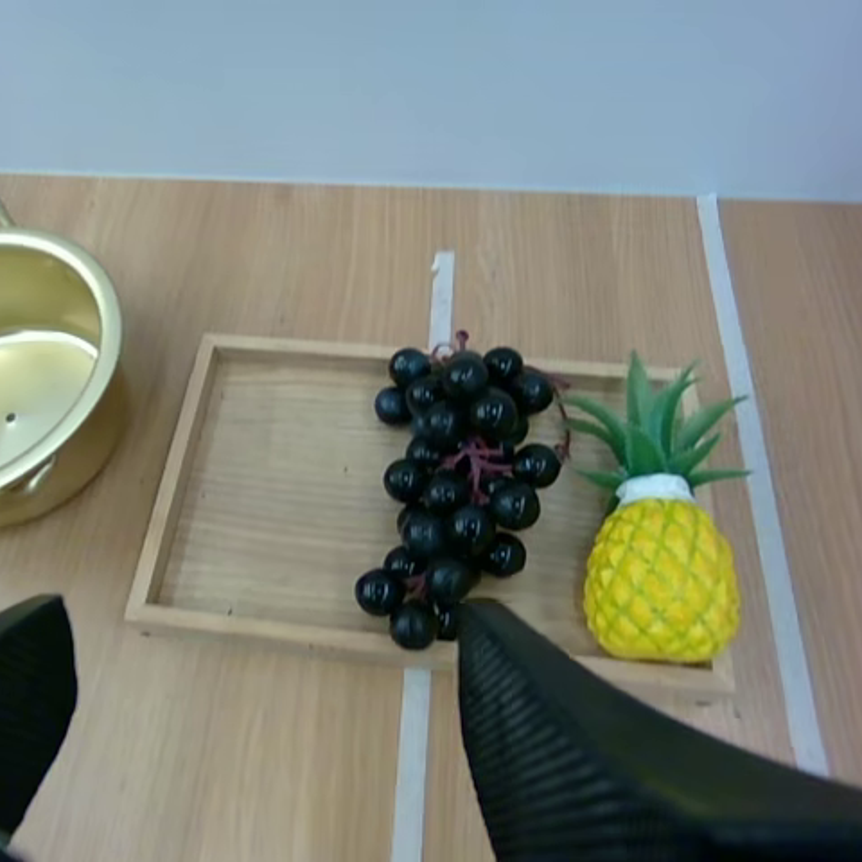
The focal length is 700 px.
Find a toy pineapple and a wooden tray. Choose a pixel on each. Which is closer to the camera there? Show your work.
Toy pineapple: pixel (659, 591), depth ≈ 26.3 cm
Wooden tray: pixel (273, 512), depth ≈ 35.0 cm
Compare the depths: 26.3 < 35.0
Answer: toy pineapple
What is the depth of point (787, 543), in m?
0.334
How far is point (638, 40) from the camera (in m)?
0.362
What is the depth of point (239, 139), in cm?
45.0
